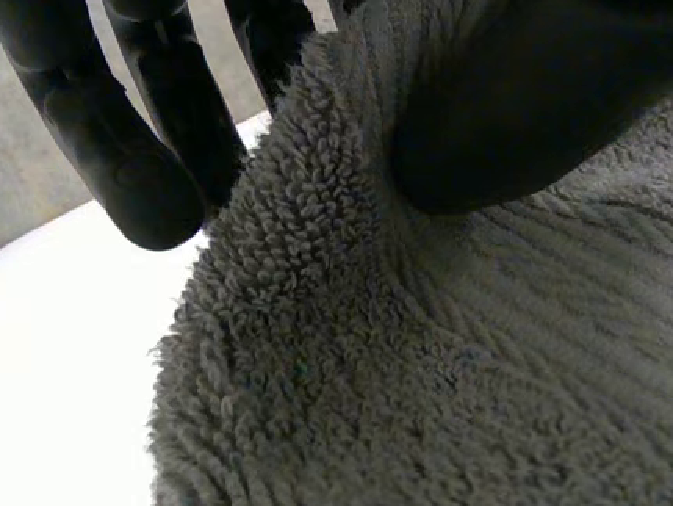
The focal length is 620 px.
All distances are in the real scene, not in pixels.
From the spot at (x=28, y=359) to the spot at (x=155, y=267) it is 9.9 centimeters.
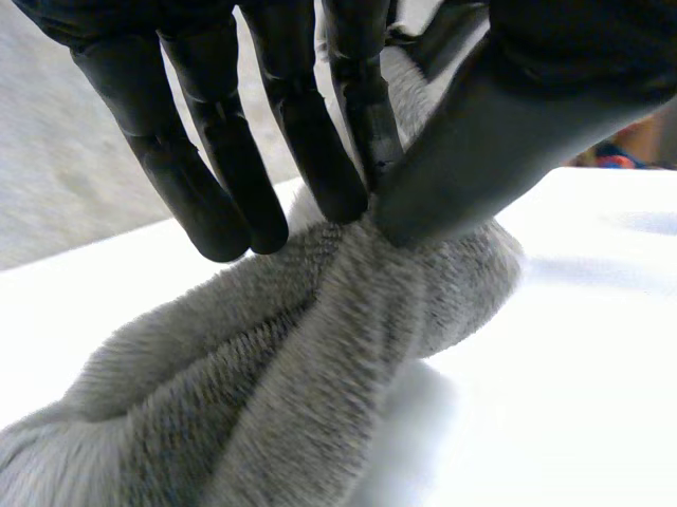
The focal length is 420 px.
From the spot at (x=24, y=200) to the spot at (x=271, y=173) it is 44.5 centimeters.
